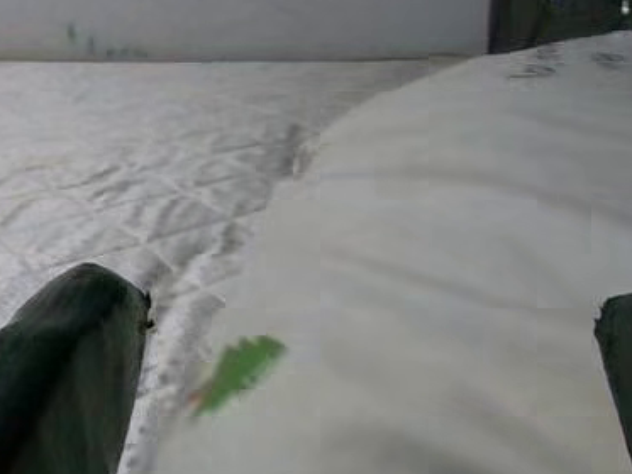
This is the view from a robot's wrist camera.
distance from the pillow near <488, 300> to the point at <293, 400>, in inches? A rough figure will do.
Around 3 inches.

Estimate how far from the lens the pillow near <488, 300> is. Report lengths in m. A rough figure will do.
About 0.21 metres from the camera.

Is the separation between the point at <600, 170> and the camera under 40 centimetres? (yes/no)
yes

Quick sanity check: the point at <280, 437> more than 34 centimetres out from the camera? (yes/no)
no

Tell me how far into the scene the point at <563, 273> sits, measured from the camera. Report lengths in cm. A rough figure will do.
I'd say 21 centimetres.

